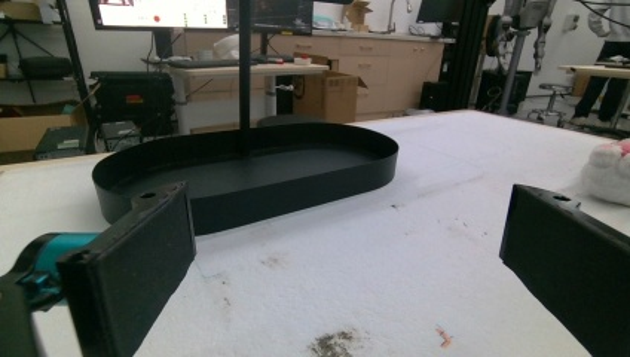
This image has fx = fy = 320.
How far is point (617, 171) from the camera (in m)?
0.30
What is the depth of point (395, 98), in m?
3.20
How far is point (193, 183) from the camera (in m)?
0.31
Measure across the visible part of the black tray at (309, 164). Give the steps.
Physical size ≈ 25.0 cm
Opposite edges: (99, 196), (394, 161)
Size in the image = sqrt((394 - 99)^2 + (196 - 161)^2) = 297 px
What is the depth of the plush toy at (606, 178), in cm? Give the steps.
Physical size ≈ 5.3 cm
Opposite edges: (606, 145), (606, 200)
Size in the image = 200 - 145 = 55 px
Depth = focal length * physical size / size in the image = 320 * 5.3 / 55 = 30.8 cm
